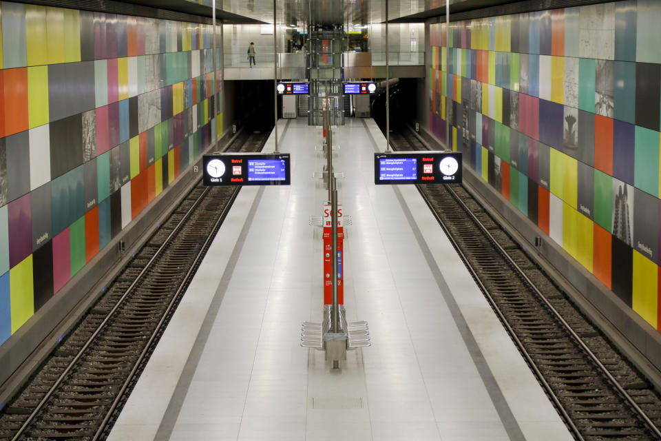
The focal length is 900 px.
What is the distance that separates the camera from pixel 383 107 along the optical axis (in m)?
60.8

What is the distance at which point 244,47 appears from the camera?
4434cm

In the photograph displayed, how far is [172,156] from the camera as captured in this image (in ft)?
90.0

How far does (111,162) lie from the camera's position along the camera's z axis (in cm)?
1959

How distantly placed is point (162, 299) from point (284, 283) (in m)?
2.43

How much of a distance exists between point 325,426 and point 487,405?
7.02ft

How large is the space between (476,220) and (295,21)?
2147cm

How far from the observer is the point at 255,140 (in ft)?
146

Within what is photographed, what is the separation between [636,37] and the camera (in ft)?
47.0

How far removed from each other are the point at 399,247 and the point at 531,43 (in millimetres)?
5970

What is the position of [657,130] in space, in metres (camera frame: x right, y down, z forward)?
(4.84, -1.33, 13.36)

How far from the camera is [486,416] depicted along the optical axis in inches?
434

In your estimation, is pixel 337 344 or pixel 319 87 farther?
pixel 319 87

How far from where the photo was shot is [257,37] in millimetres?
45469

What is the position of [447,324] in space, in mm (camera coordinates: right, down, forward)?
(1913, 1710, 14789)

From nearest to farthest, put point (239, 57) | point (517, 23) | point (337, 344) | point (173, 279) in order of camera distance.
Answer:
point (337, 344)
point (173, 279)
point (517, 23)
point (239, 57)

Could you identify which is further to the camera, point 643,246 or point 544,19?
point 544,19

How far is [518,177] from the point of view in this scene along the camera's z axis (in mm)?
23109

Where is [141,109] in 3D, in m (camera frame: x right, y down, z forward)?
(-4.74, -2.79, 22.64)

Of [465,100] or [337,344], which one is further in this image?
[465,100]

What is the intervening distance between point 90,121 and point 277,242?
5.16 m

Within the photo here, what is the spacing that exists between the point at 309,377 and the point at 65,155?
6.80 metres

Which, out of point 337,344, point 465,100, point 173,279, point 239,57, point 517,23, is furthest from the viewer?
point 239,57
